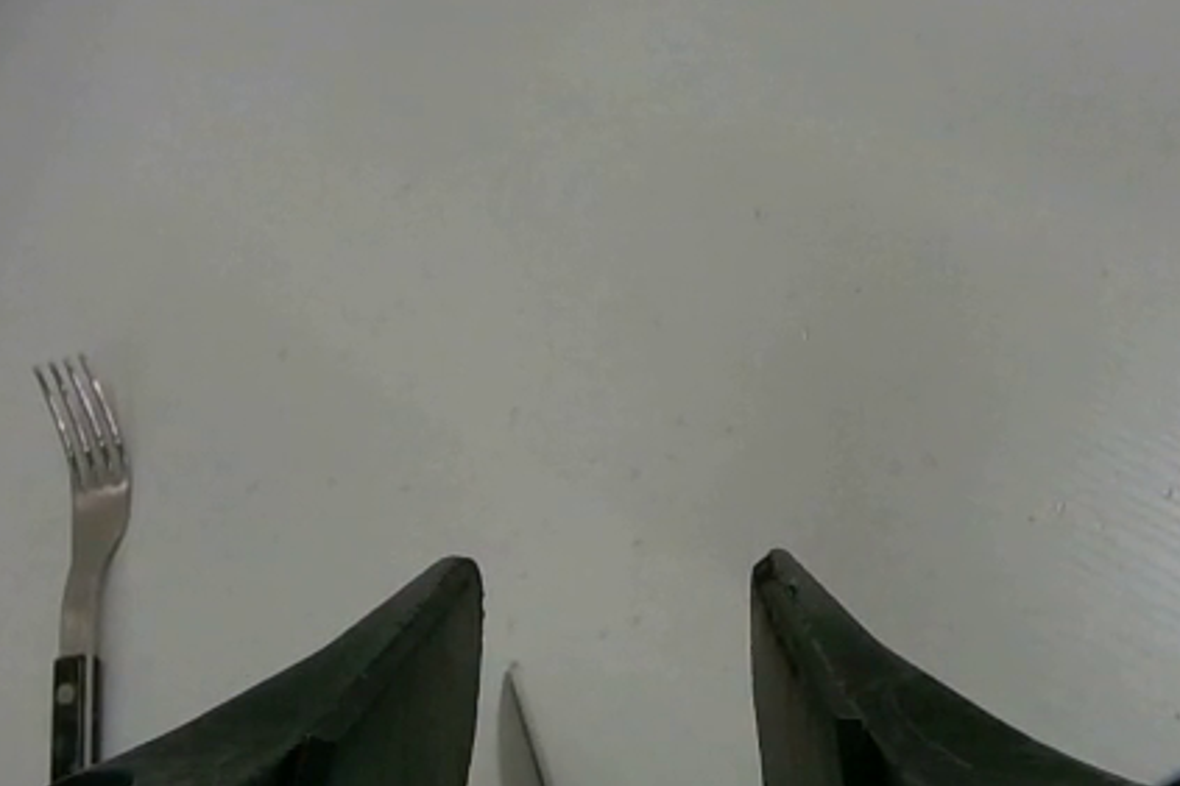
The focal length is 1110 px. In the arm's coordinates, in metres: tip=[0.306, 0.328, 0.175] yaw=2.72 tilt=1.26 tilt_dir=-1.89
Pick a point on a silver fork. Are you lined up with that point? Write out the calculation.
Silver fork: pixel (79, 408)
Going straight down, the gripper lands at: (817, 706)
Error right in the picture ~ -0.249 m
Error up in the picture ~ 0.112 m
Picture right, in the arm's axes = (cos(yaw), sin(yaw)) = (cos(2.72), sin(2.72)) = (-0.912, 0.409)
Picture up, in the arm's axes = (-sin(yaw), cos(yaw)) = (-0.409, -0.912)
Move = error right * picture right + error up * picture up = -0.249 * (-0.912, 0.409) + 0.112 * (-0.409, -0.912) = (0.181, -0.204) m
Target = tip + move = (0.306, 0.328) + (0.181, -0.204) = (0.487, 0.124) m
Distance to move = sqrt(0.181**2 + (-0.204)**2) = 0.273 m
Lined up (within 0.02 m)? 0.273 >= 0.02, so no
